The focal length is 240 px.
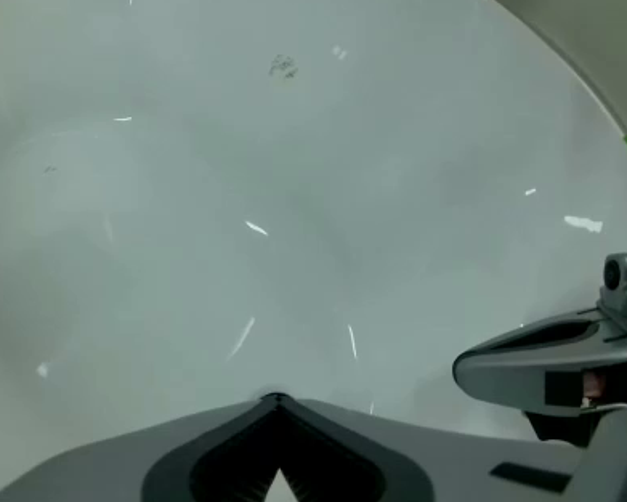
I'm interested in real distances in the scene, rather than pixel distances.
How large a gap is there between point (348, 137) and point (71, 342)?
16.16 inches

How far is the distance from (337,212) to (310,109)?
0.141 m

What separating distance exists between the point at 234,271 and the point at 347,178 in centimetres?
19.2

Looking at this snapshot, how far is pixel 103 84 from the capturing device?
32.1 cm

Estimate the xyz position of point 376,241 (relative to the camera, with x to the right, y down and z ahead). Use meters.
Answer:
(0.084, -0.014, 0.328)

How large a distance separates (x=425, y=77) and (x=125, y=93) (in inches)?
19.65

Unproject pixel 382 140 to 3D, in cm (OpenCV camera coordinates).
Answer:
(8.4, -13.2, 28.2)

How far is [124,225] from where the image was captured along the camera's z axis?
0.271 metres

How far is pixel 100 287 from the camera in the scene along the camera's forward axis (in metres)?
0.218

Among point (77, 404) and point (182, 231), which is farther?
point (182, 231)

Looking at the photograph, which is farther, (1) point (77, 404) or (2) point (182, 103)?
(2) point (182, 103)

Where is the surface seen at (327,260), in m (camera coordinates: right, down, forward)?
(0.020, 0.013, 0.339)

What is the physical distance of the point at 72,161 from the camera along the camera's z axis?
276 millimetres

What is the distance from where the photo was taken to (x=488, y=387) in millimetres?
125

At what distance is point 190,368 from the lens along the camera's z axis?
0.754ft

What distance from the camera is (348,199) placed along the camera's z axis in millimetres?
329

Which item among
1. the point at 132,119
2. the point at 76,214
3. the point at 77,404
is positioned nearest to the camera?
the point at 77,404

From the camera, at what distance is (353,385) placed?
0.974ft

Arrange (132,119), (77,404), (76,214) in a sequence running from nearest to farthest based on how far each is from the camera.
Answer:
(77,404), (76,214), (132,119)

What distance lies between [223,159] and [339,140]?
0.593 feet

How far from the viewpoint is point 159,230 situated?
0.950 feet

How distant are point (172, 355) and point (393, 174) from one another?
1.110 feet
